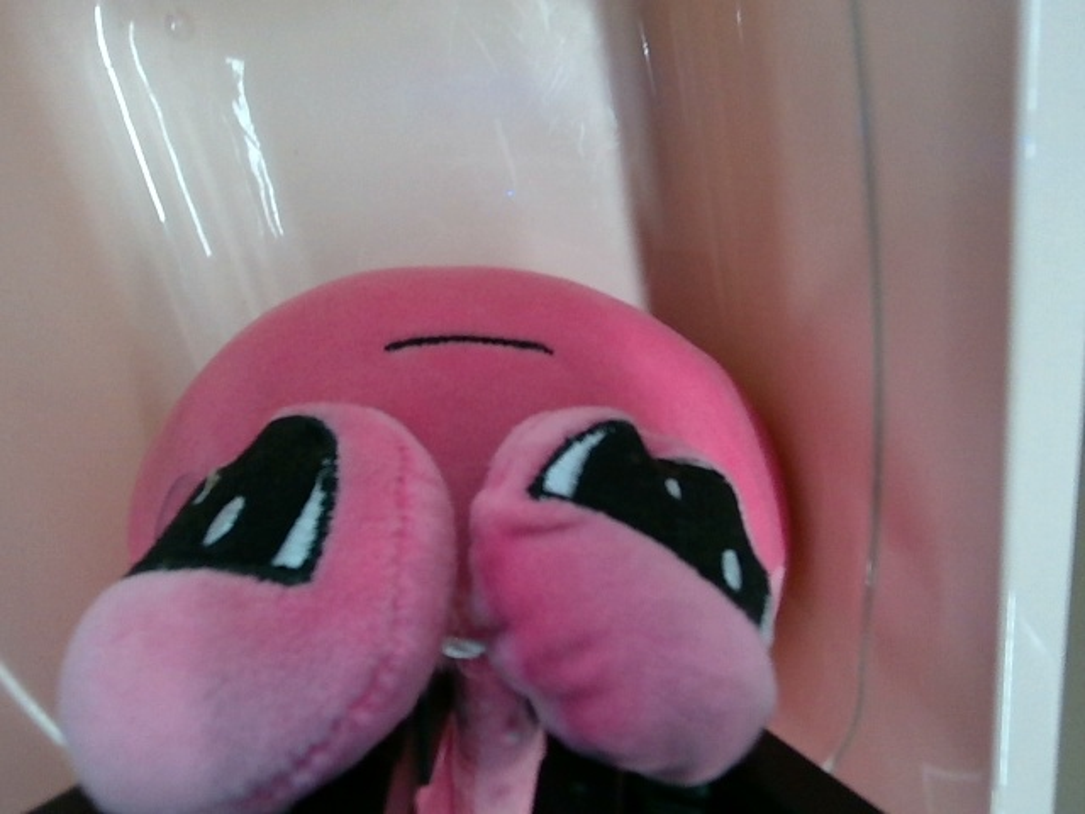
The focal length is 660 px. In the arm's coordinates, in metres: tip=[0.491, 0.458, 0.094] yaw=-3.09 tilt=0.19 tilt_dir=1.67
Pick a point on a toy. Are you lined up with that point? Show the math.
Toy: pixel (480, 529)
Going straight down, the gripper lands at: (503, 648)
Offset right in the image ≈ 0.001 m
Offset up in the image ≈ 0.063 m
Image right, in the arm's axes = (cos(yaw), sin(yaw)) = (cos(-3.09), sin(-3.09)) = (-0.999, -0.052)
Image up, in the arm's axes = (-sin(yaw), cos(yaw)) = (0.052, -0.999)
Move = offset right × image right + offset up × image up = 0.001 × (-0.999, -0.052) + 0.063 × (0.052, -0.999) = (0.002, -0.063) m
Goal = tip + move = (0.491, 0.458) + (0.002, -0.063) = (0.493, 0.395) m
Length of the move = √(0.002² + (-0.063)²) = 0.063 m
Lined up (within 0.02 m)? 0.063 ≥ 0.02, so no
